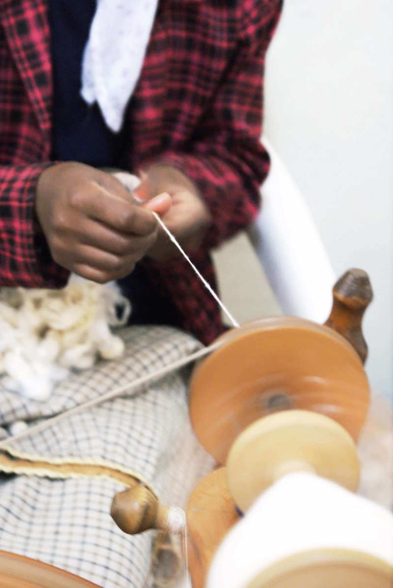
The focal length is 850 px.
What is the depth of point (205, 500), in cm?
57.7
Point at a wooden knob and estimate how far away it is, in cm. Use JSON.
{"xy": [350, 308], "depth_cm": 65.7}
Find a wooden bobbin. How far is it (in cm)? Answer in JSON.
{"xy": [284, 370], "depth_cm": 56.3}
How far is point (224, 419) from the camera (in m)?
0.569
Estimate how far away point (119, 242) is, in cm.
75.8
